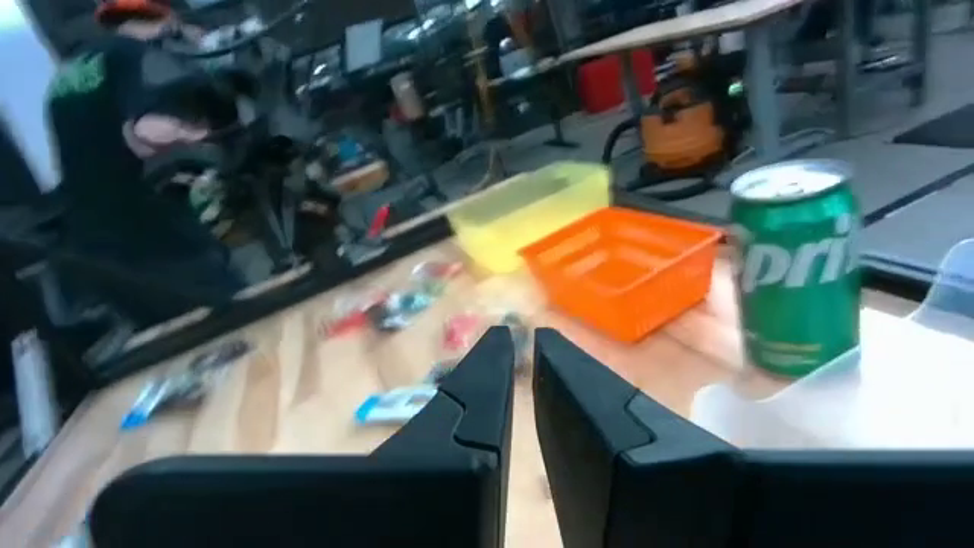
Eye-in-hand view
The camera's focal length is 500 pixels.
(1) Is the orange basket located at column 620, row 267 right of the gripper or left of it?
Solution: Right
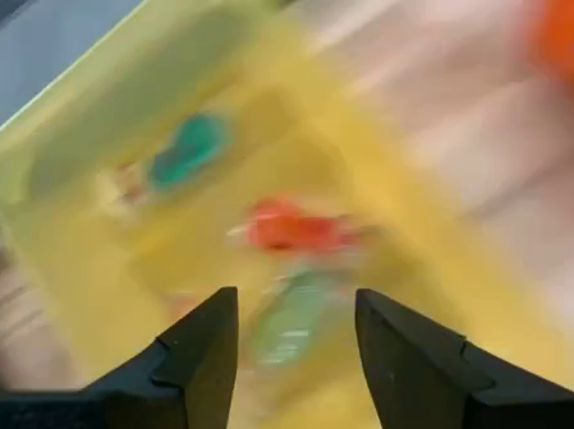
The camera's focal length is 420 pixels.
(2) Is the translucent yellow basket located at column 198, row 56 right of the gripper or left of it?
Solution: Left
